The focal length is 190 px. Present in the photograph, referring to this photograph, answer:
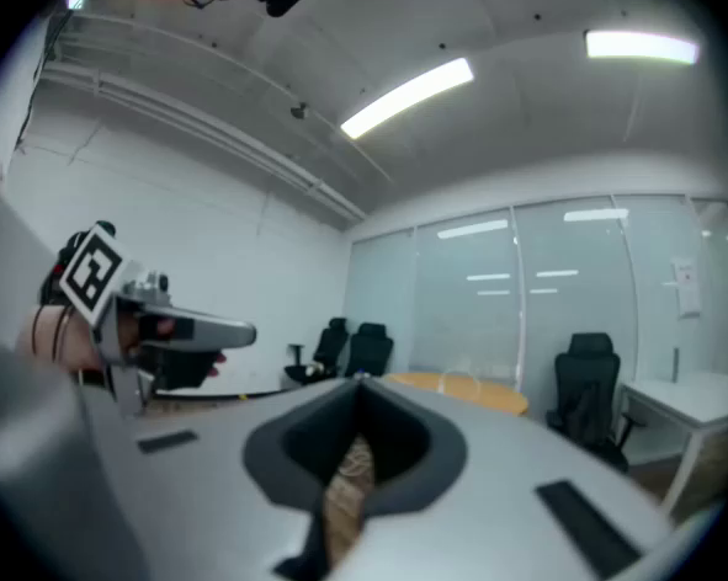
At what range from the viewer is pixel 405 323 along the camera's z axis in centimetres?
202.0

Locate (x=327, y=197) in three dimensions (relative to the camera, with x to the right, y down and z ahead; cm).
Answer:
(-49.1, -124.8, 229.7)

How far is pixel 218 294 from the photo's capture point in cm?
168.4

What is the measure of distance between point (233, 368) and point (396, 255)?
7.753 ft

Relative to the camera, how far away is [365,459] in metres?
1.324

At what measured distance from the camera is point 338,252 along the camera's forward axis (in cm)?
290.9

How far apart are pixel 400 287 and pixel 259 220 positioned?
6.325ft

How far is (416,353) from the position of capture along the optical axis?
1.855 meters

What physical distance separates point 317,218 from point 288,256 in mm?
791

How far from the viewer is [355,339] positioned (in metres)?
2.173

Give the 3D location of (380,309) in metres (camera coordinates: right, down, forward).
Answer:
(0.200, 0.237, 2.282)

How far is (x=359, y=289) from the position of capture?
2579 mm

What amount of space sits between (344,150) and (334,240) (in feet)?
4.787

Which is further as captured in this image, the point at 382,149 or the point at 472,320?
the point at 382,149

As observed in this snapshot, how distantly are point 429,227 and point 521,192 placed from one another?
42.33 inches

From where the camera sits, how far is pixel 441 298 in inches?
71.38

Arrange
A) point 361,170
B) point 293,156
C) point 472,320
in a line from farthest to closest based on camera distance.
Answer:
1. point 361,170
2. point 293,156
3. point 472,320

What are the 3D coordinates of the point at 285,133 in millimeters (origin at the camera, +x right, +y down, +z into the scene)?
(-1177, -2374, 2157)

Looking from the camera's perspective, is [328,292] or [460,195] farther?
[328,292]

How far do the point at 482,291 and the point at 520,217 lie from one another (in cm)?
82.5

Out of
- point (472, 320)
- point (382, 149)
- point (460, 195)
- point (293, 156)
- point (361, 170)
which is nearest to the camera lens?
point (472, 320)

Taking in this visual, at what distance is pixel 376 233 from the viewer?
8.495 feet
